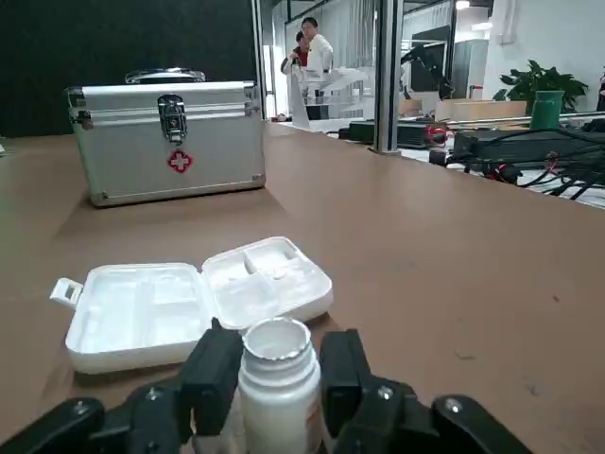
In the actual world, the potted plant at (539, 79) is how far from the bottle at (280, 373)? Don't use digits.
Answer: four thousand one hundred twenty millimetres
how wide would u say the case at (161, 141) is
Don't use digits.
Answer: one hundred fifty-five millimetres
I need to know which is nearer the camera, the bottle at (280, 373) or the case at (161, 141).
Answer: the bottle
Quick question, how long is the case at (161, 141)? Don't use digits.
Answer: two hundred forty-one millimetres
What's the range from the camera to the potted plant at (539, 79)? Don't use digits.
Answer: three thousand three hundred twenty-five millimetres
